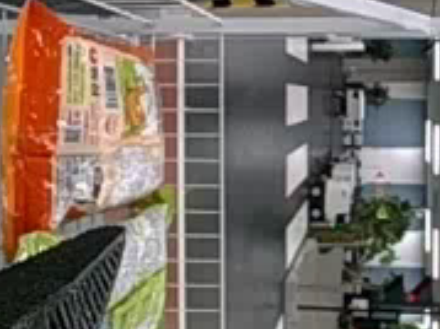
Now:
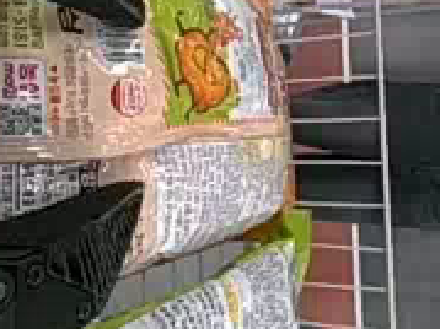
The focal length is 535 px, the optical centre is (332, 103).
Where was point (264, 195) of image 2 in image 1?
[154, 179]
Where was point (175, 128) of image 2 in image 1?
[124, 140]
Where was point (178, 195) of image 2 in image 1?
[123, 175]
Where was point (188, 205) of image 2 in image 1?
[126, 181]
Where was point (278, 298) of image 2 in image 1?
[161, 237]
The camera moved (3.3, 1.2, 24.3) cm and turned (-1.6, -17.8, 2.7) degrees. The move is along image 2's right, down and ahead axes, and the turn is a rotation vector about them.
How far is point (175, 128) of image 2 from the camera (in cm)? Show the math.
In image 1: (124, 140)
Lens distortion: small
Without the rotation = (124, 140) rotated by (1.6, 17.8, -2.7) degrees = (301, 128)
Shift in x = 301 - 175 = 126 px
Pixels from centre = 301 - 332 = -31 px
Depth = (focal length * move right - pixels from centre * move ahead) / shift = (535 * 3.3 - (-31) * 24.3) / 126 = (1765.5 - (-753.3)) / 126 = 2518.8 / 126 = 20.0 cm
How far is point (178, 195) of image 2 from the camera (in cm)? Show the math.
In image 1: (123, 175)
Lens distortion: small
Without the rotation = (123, 175) rotated by (1.6, 17.8, -2.7) degrees = (302, 161)
Shift in x = 302 - 178 = 124 px
Pixels from centre = 302 - 332 = -30 px
Depth = (focal length * move right - pixels from centre * move ahead) / shift = (535 * 3.3 - (-30) * 24.3) / 124 = (1765.5 - (-729)) / 124 = 2494.5 / 124 = 20.1 cm
